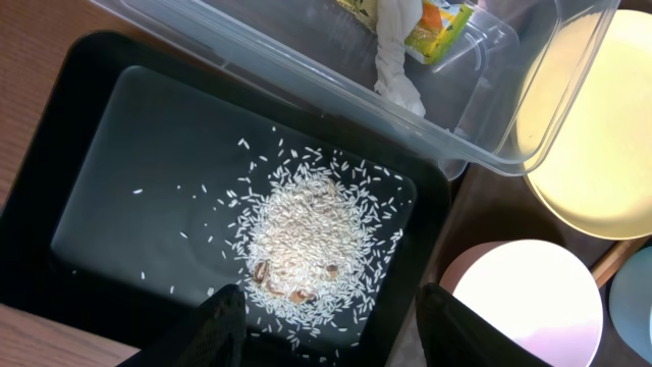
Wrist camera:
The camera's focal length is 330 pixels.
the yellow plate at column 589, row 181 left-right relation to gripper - Right
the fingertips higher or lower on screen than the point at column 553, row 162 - Lower
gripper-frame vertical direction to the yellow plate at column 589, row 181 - Down
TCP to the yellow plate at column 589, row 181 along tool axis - 7 inches
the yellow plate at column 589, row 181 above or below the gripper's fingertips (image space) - Above
